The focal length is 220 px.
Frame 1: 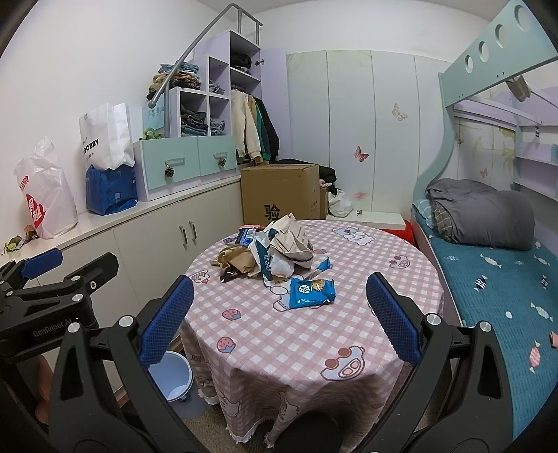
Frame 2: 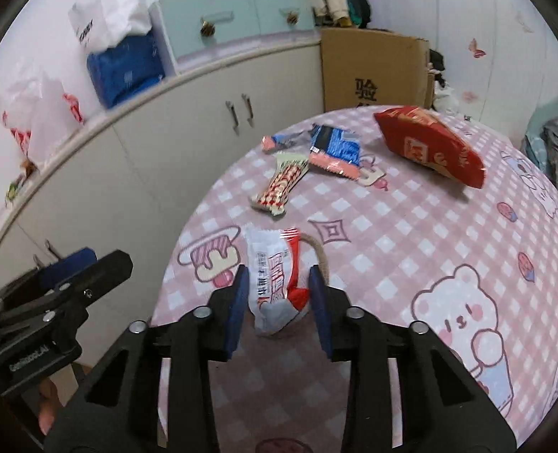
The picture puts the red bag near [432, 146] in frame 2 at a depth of 6.2 inches.
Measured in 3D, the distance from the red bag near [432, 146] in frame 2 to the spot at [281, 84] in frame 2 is 29.9 inches.
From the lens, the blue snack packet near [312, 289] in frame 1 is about 14.2 inches away.
